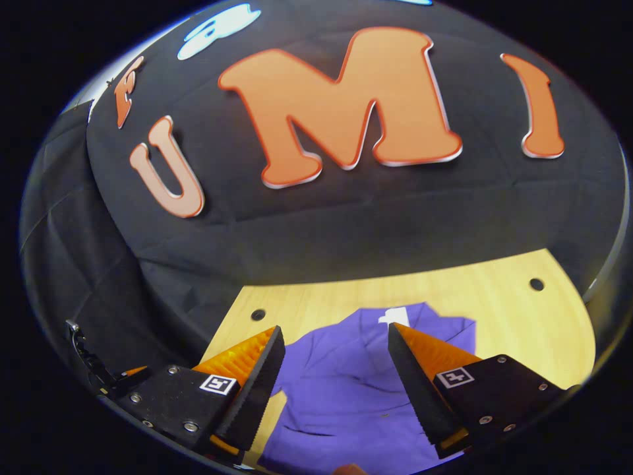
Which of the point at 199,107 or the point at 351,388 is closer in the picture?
the point at 199,107

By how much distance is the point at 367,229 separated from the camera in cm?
45.2

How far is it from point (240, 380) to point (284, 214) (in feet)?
1.31

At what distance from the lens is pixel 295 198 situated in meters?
0.41

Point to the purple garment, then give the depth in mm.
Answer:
[346, 402], 292 mm

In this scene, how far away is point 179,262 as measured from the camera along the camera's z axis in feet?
2.12

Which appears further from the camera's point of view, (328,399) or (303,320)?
(303,320)

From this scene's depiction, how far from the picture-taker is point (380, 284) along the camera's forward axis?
1.921 ft

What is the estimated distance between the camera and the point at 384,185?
36.4 centimetres

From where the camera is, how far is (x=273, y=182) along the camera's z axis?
1.276ft

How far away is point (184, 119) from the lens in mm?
299

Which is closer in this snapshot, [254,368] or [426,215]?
[254,368]

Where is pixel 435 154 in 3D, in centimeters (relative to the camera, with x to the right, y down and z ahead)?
(20.0, -16.3, 29.5)

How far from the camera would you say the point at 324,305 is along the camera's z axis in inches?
22.42

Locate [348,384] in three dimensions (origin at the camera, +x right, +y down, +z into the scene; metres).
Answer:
(0.060, 0.336, 0.328)

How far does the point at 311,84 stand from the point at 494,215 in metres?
0.48

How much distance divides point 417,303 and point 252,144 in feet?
1.77

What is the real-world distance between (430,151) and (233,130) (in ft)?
1.14
